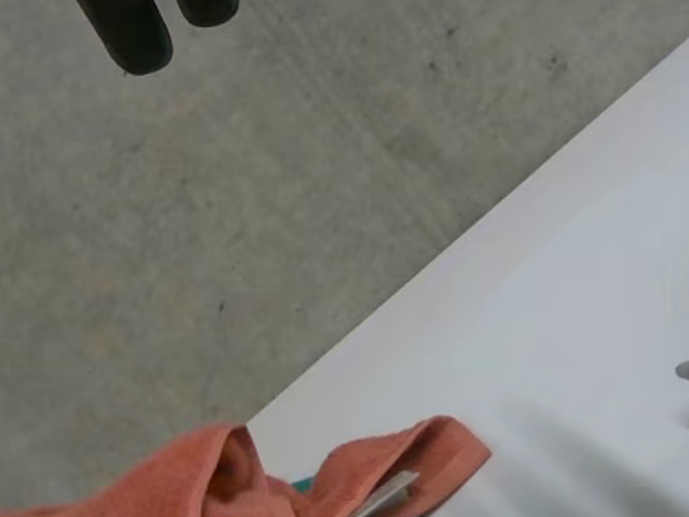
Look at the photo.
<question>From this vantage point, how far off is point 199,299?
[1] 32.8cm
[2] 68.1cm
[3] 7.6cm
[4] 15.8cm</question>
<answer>2</answer>
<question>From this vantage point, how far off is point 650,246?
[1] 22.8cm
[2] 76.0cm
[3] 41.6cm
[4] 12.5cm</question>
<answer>3</answer>
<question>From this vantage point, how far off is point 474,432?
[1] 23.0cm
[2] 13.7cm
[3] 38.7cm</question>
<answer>3</answer>
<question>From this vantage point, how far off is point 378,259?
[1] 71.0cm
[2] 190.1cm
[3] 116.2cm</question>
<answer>1</answer>
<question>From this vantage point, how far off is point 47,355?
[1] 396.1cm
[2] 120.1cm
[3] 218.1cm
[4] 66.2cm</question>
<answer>4</answer>
